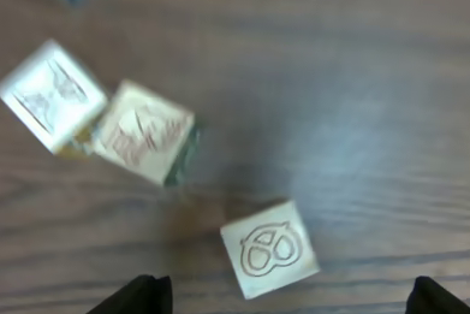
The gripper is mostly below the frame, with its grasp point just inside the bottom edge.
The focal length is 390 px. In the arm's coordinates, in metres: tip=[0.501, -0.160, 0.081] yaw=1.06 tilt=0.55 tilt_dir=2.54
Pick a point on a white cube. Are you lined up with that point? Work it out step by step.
White cube: at (267, 243)
Where the gripper would land: (264, 264)
Gap right in the picture ≈ 0.001 m
Gap up in the picture ≈ 0.008 m
Picture right, in the arm's axes = (cos(yaw), sin(yaw)) = (cos(1.06), sin(1.06)) = (0.489, 0.872)
Picture up, in the arm's axes = (-sin(yaw), cos(yaw)) = (-0.872, 0.489)
Move = gap right · picture right + gap up · picture up = 0.001 · (0.489, 0.872) + 0.008 · (-0.872, 0.489) = (-0.006, 0.005) m
Target = tip + move = (0.501, -0.160) + (-0.006, 0.005) = (0.495, -0.155) m
Distance to move = √((-0.006)² + 0.005²) = 0.008 m
Lined up (within 0.02 m)? 0.008 < 0.02, so yes
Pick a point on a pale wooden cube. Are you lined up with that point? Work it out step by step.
Pale wooden cube: at (51, 93)
Where the gripper would land: (264, 264)
Gap right in the picture ≈ -0.081 m
Gap up in the picture ≈ 0.063 m
Picture right, in the arm's axes = (cos(yaw), sin(yaw)) = (cos(1.06), sin(1.06)) = (0.489, 0.872)
Picture up, in the arm's axes = (-sin(yaw), cos(yaw)) = (-0.872, 0.489)
Move = gap right · picture right + gap up · picture up = -0.081 · (0.489, 0.872) + 0.063 · (-0.872, 0.489) = (-0.095, -0.040) m
Target = tip + move = (0.501, -0.160) + (-0.095, -0.040) = (0.406, -0.200) m
Distance to move = √((-0.095)² + (-0.040)²) = 0.103 m
Lined up (within 0.02 m)? 0.103 ≥ 0.02, so no
